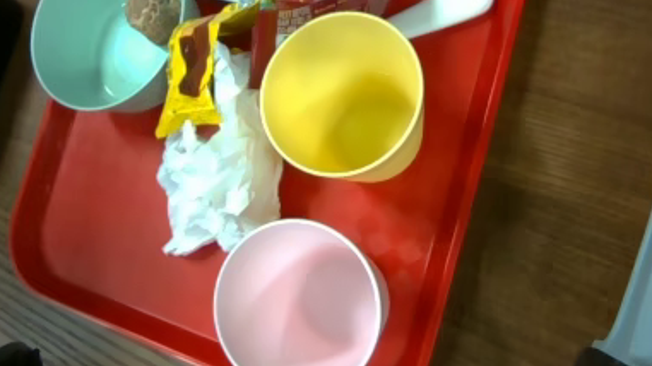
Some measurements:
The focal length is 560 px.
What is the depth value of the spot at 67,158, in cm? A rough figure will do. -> 39
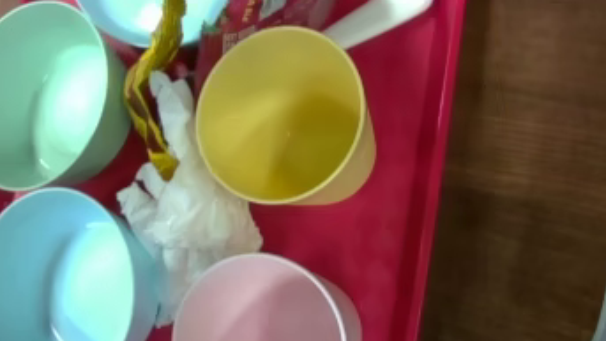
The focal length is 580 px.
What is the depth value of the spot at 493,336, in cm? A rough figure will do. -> 28
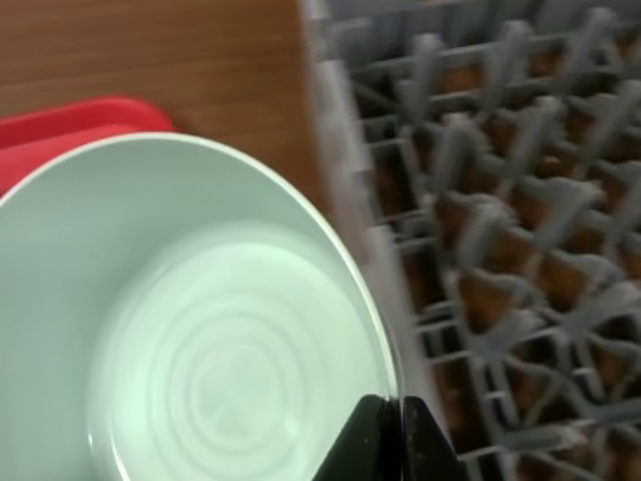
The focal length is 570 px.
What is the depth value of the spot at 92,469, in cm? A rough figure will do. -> 16
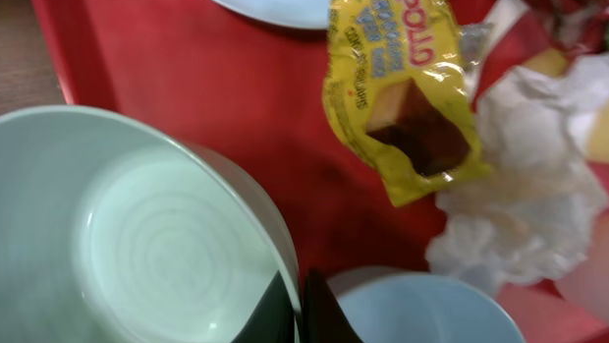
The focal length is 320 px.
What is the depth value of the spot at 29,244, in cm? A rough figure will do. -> 11
